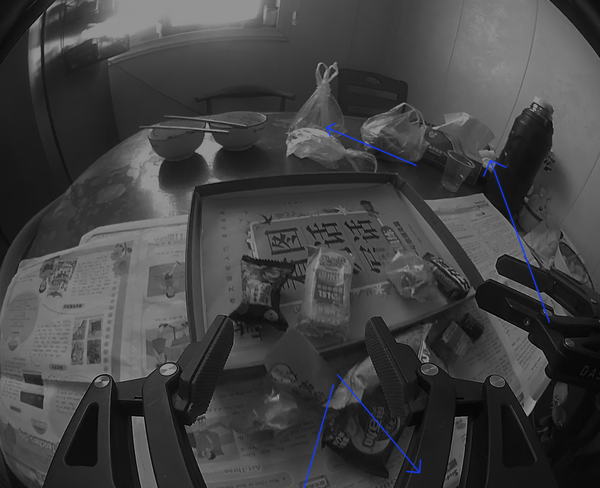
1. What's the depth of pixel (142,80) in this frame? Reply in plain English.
Somewhere near 857 millimeters.
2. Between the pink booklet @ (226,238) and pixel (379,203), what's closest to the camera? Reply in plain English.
Pretty sure it's the pink booklet @ (226,238).
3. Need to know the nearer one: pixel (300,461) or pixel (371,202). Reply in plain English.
Pixel (300,461) is closest.
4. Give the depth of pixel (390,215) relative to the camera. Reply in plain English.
Roughly 342 millimeters from the viewpoint.
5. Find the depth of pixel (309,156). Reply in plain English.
Depth: 438 millimeters.
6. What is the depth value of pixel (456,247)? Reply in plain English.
Maybe 277 millimeters.
